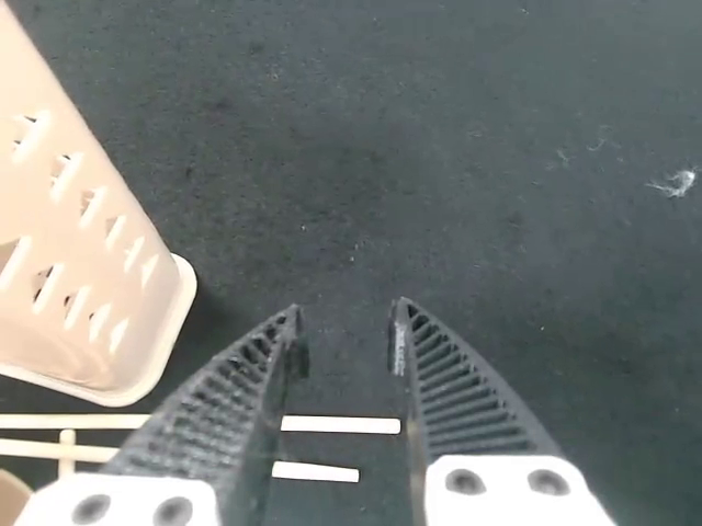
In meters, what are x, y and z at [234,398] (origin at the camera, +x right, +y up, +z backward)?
(-0.022, -0.028, -0.099)

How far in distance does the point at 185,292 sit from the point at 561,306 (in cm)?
16.9

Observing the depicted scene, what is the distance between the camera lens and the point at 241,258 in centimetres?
23.5

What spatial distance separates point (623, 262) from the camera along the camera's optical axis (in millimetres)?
232

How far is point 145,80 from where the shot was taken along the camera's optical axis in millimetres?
277

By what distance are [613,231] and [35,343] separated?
0.785ft

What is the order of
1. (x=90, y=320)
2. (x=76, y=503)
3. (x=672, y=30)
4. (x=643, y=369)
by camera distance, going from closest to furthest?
(x=76, y=503) < (x=90, y=320) < (x=643, y=369) < (x=672, y=30)

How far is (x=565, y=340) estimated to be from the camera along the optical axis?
218 millimetres

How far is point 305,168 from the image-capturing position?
254 mm

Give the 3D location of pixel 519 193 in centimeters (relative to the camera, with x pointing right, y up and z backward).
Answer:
(8.6, 3.1, -24.7)

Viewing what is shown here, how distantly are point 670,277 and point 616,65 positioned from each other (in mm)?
126

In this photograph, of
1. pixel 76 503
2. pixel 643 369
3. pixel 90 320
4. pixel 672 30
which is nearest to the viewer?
pixel 76 503

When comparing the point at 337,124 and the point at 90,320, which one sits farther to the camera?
the point at 337,124

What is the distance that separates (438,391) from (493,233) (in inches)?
6.01

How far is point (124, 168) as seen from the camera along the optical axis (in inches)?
10.04

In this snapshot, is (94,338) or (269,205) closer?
(94,338)

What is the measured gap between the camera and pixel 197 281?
23.1 cm

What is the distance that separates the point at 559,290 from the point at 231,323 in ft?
0.488

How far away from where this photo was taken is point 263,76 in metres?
0.278

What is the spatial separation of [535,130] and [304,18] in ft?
0.486

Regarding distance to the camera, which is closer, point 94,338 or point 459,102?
point 94,338

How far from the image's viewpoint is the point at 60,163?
0.463 ft

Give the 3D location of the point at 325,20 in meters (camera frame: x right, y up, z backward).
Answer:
(-0.011, 0.138, -0.294)
